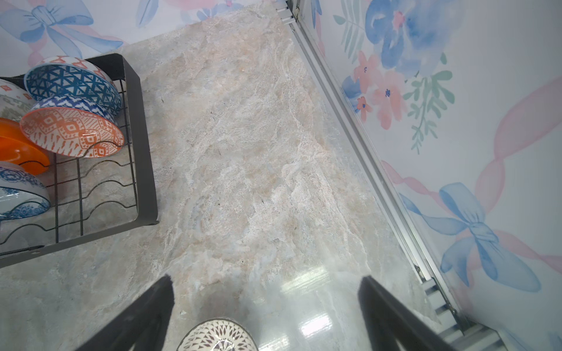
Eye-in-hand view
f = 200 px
(1) What's the distance between the gripper's fingertips and the rack at 102,192?
Solution: Approx. 15.6 inches.
(2) Should you shift left or right to be lined up with the blue-floral bowl at 51,79?
Solution: Left.
(3) How far in front of the end effector tip, along its axis, is the blue-floral bowl at 51,79?
Solution: Approx. 10.3 inches.
(4) vertical distance from gripper axis to the blue-floral bowl at 51,79 (gripper frame)?
Solution: 3.0 inches up.
